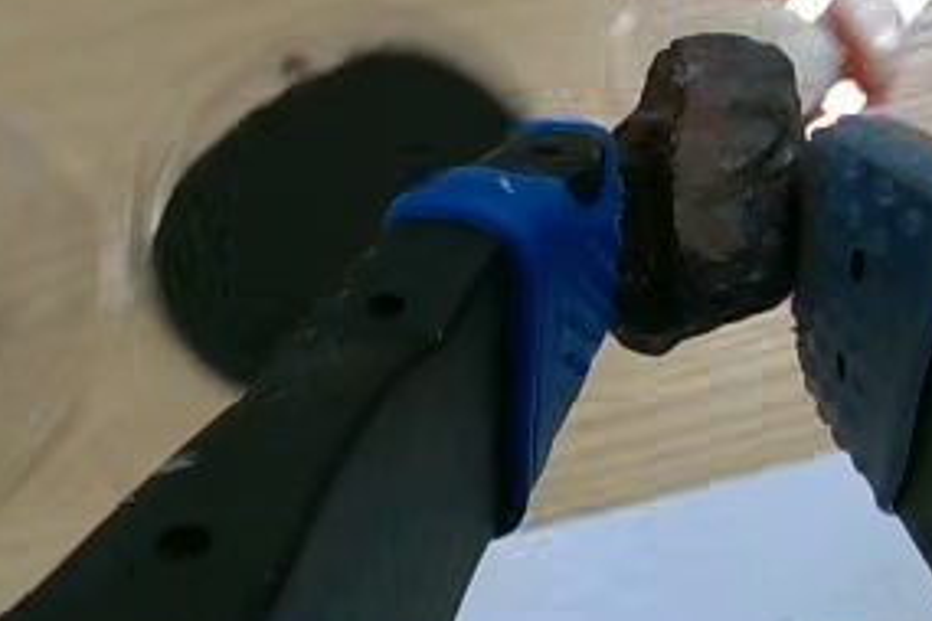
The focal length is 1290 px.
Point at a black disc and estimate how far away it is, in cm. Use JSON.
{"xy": [273, 214], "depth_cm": 27.0}
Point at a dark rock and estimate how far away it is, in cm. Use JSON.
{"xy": [717, 132], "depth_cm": 15.0}
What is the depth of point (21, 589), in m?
0.247
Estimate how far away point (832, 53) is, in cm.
28.2
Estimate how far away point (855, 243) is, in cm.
13.6
